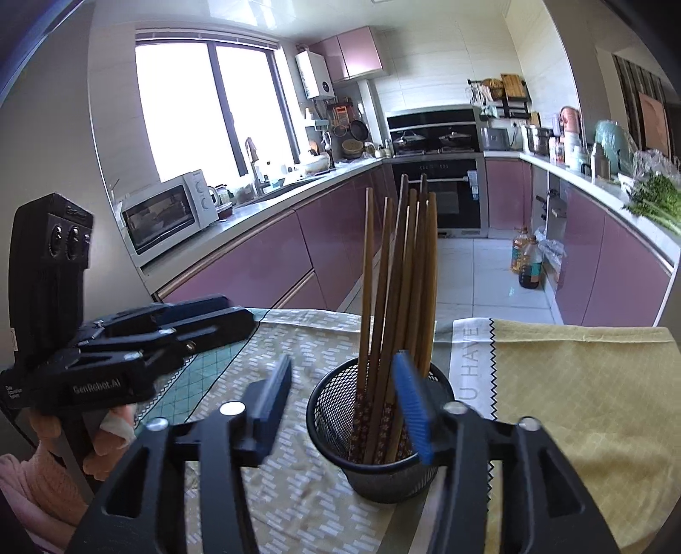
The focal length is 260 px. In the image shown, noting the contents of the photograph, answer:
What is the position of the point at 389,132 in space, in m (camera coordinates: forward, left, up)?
(2.252, -0.482, 1.642)

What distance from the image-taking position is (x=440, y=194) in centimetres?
205.9

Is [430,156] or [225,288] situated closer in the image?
[225,288]

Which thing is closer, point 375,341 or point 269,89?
point 375,341

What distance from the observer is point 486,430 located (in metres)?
0.06

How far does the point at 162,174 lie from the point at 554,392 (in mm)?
1670

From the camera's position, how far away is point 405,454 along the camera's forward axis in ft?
0.50

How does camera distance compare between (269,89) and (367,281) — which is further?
(269,89)

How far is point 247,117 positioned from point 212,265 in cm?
157.0

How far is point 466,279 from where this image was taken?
165.7 cm

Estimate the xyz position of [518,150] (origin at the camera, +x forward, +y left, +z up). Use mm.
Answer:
(1760, -1666, 1359)

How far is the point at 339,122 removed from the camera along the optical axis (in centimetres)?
229.4

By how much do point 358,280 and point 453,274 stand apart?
683mm

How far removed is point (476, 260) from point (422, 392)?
2.04 m

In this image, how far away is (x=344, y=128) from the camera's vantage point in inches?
92.20

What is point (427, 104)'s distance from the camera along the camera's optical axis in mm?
2017

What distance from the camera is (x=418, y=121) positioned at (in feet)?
6.79
